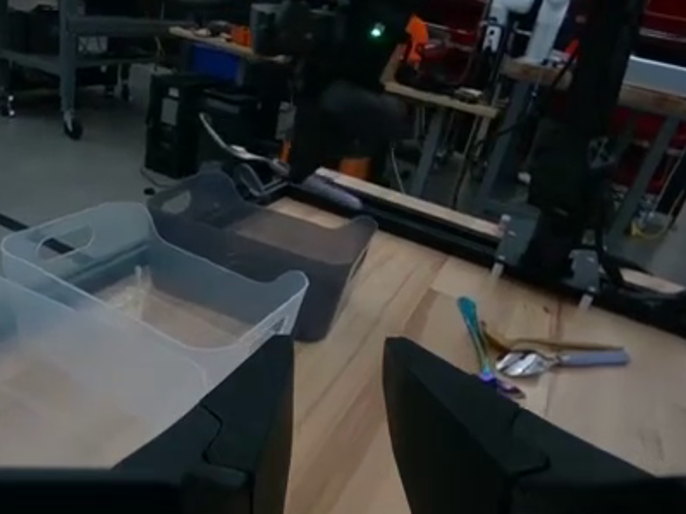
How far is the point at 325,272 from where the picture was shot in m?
0.46

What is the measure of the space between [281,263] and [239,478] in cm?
41.2

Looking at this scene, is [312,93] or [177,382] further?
[312,93]

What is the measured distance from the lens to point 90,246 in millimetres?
449

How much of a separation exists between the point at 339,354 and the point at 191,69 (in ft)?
10.53

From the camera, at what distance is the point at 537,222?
71.2 cm

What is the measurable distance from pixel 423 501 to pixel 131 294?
1.473 ft

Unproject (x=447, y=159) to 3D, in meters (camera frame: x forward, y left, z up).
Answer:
(3.568, -0.645, 0.611)

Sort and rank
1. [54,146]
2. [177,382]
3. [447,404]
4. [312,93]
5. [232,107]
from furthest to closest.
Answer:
[54,146] > [232,107] > [312,93] > [177,382] > [447,404]

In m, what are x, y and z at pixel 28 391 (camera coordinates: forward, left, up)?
(0.351, 0.210, -0.089)

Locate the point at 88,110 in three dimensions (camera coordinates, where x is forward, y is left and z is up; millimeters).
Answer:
(3944, 1867, 1072)

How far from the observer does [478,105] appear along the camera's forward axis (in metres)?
2.61

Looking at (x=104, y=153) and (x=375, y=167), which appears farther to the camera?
(x=104, y=153)

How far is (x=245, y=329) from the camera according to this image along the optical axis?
0.48 m

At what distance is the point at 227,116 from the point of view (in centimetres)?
294.7

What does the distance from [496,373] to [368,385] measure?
5.11 inches

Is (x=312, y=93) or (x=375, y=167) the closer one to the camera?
(x=312, y=93)

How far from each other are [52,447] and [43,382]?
61 mm

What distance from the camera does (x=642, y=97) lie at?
2.37 meters

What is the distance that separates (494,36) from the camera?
97.72 inches

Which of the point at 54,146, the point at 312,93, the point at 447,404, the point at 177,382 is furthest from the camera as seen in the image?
the point at 54,146

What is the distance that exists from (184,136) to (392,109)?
2.87m

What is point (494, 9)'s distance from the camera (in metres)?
2.40
